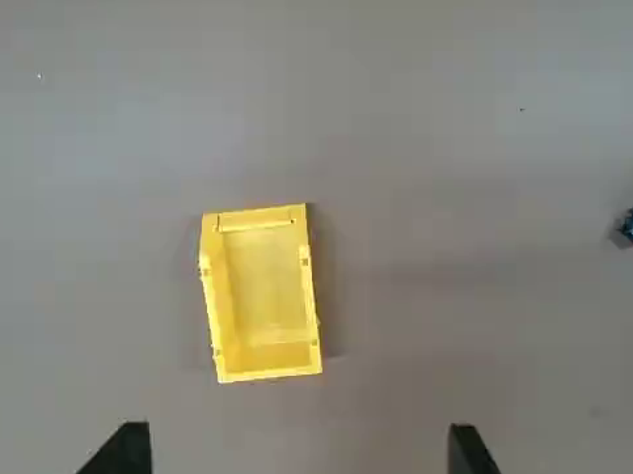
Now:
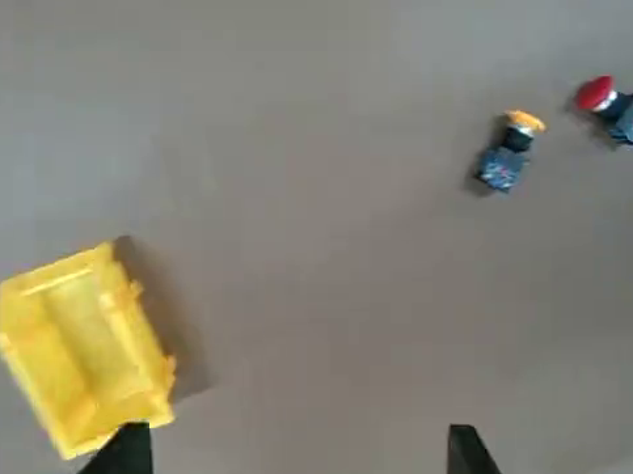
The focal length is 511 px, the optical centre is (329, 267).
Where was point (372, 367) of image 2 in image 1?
[488, 373]
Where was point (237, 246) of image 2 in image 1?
[409, 236]
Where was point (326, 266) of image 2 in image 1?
[477, 273]
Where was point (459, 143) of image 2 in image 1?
[617, 197]
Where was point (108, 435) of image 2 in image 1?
[261, 371]
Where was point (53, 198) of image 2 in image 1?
[270, 155]
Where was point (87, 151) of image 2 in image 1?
[312, 123]
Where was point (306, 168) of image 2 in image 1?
[486, 185]
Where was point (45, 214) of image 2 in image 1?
[259, 166]
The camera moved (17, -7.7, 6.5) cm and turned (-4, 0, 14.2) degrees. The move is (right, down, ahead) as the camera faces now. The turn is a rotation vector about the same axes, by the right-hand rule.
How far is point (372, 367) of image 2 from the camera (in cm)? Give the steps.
Same point in image 1: (488, 373)
Lens distortion: small
Corrected for the turn = (488, 373) rotated by (4, 0, -14.2) degrees = (503, 295)
Shift in x = 503 - 372 = 131 px
Pixels from centre = 503 - 329 = 174 px
Depth = (focal length · move right - pixels from centre · move ahead) / shift = (511 · 17 - 174 · 6.5) / 131 = (8687 - 1131) / 131 = 7556 / 131 = 57.7 cm
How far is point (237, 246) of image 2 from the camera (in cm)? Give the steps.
Same point in image 1: (409, 236)
Lens distortion: small
Corrected for the turn = (409, 236) rotated by (4, 0, -14.2) degrees = (395, 181)
Shift in x = 395 - 237 = 158 px
Pixels from centre = 395 - 329 = 66 px
Depth = (focal length · move right - pixels from centre · move ahead) / shift = (511 · 17 - 66 · 6.5) / 158 = (8687 - 429) / 158 = 8258 / 158 = 52.3 cm
